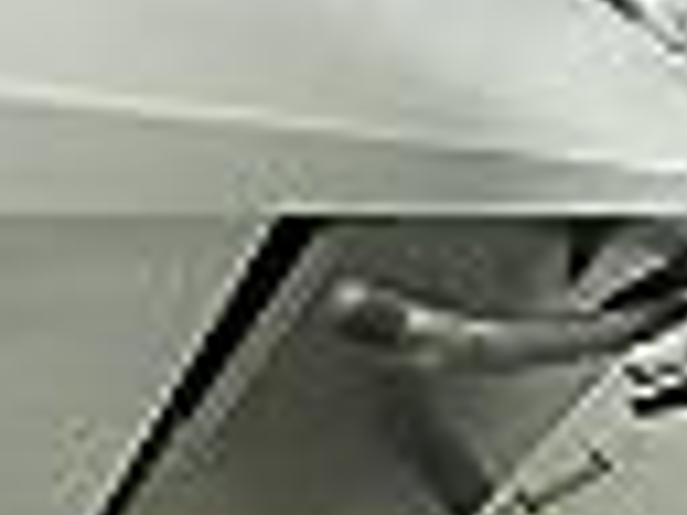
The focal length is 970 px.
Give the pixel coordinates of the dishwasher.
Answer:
(327, 488)

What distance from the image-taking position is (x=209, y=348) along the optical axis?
0.46m

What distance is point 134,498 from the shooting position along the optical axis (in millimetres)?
507

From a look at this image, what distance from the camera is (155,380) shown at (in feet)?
1.49

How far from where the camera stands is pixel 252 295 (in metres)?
0.45

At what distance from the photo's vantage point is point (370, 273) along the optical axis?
0.47m

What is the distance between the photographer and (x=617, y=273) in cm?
74.8

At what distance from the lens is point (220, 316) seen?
45.2 cm

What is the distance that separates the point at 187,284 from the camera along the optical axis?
0.42m
